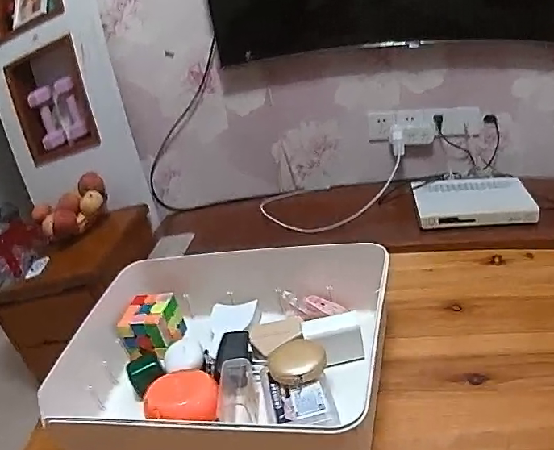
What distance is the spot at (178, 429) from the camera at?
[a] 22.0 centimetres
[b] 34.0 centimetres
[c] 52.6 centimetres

[b] 34.0 centimetres

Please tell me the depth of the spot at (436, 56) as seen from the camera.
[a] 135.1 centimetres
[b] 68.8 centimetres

[a] 135.1 centimetres

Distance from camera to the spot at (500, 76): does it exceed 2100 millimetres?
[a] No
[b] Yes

[a] No

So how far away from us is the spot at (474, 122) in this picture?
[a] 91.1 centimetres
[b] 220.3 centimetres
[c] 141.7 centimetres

[c] 141.7 centimetres

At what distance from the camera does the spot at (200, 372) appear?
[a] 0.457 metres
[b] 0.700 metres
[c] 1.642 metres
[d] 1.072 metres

[a] 0.457 metres

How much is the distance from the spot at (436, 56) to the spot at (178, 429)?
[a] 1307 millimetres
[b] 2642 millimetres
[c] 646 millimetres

[a] 1307 millimetres

